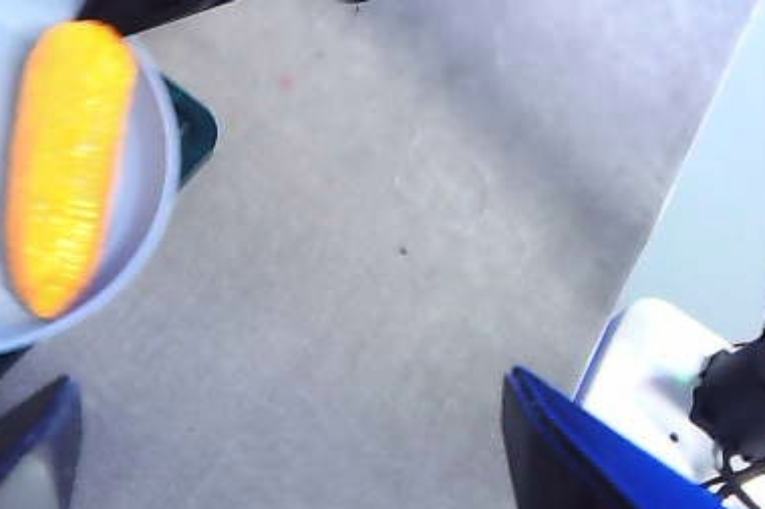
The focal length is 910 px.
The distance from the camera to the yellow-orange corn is 0.412 m.
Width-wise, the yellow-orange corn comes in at 0.047 m.
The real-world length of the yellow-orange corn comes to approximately 0.135 m.
